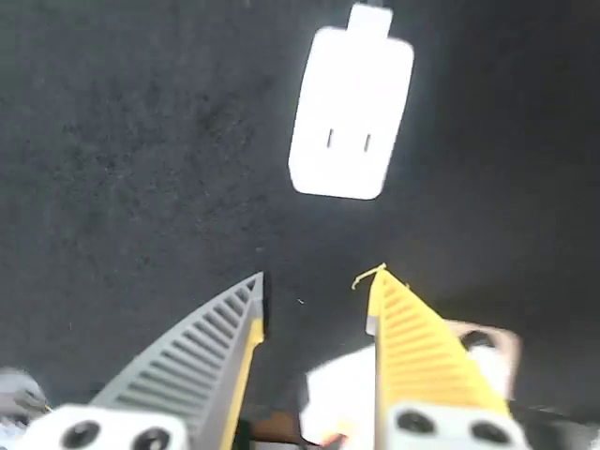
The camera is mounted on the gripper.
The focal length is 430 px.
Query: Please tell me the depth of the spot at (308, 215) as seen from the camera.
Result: I'd say 6.6in.
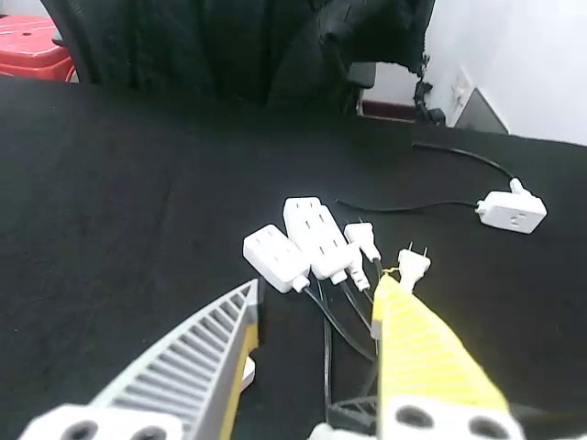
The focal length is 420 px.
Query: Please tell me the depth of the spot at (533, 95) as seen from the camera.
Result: I'd say 38.7in.
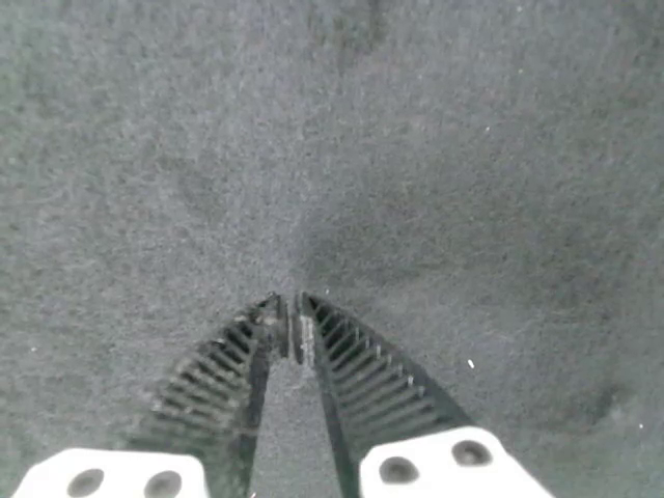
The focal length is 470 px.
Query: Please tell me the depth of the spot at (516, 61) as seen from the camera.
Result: I'd say 4.3in.
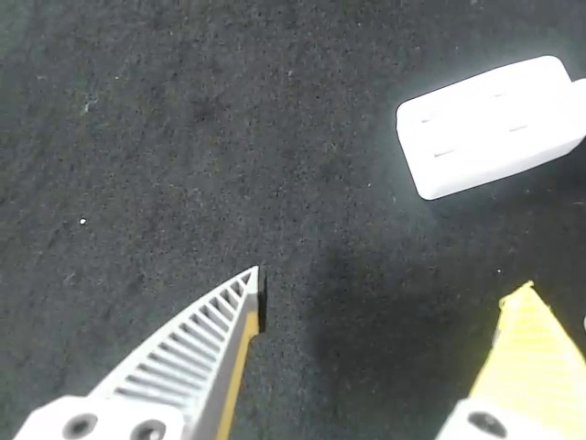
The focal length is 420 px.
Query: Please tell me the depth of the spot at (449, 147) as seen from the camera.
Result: I'd say 4.9in.
